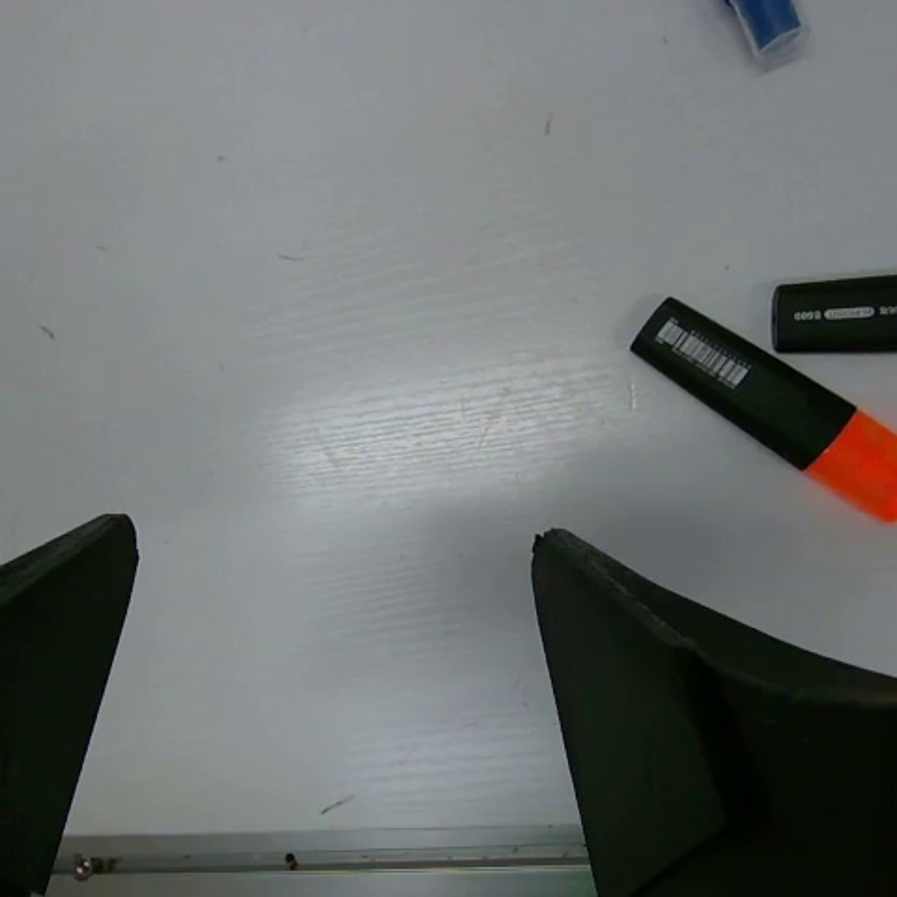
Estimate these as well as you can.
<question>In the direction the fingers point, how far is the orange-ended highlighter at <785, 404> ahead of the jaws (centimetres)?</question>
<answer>9.0 cm</answer>
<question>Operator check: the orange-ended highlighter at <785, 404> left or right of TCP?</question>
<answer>right</answer>
